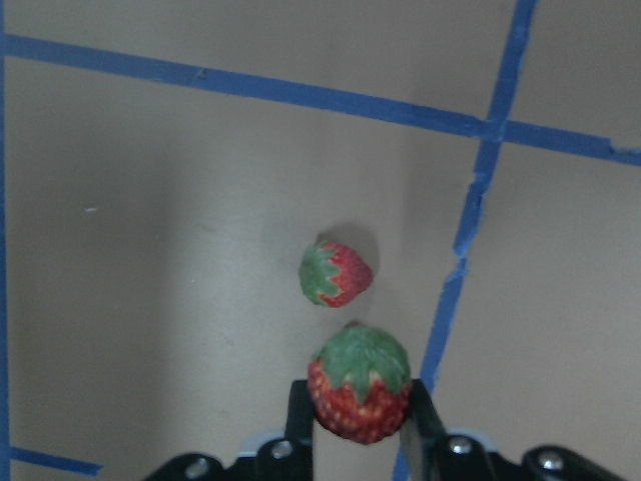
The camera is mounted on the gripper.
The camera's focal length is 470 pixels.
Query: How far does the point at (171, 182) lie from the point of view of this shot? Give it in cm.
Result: 23.0 centimeters from the camera.
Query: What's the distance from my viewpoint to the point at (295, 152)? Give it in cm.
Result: That's 22.3 centimeters.
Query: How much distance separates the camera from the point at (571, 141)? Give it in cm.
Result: It's roughly 21.5 centimeters from the lens.
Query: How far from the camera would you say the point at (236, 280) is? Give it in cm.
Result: Its depth is about 24.2 centimeters.
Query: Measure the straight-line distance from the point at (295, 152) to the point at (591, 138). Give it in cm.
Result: Roughly 13.7 centimeters.
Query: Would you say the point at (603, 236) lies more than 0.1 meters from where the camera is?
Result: Yes.
